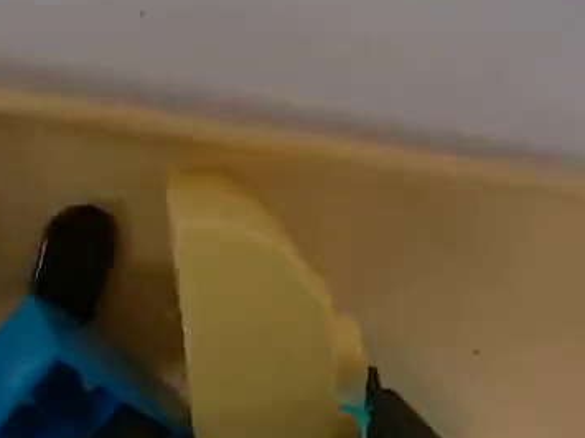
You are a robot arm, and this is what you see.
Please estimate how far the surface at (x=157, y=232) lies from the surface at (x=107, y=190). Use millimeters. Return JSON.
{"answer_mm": 11}
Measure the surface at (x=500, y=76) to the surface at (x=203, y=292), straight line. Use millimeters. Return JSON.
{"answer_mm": 67}
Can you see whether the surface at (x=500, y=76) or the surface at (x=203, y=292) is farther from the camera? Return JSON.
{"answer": "surface at (x=500, y=76)"}
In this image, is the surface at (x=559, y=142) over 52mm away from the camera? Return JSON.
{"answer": true}
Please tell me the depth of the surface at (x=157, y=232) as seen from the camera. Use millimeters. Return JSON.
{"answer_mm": 105}
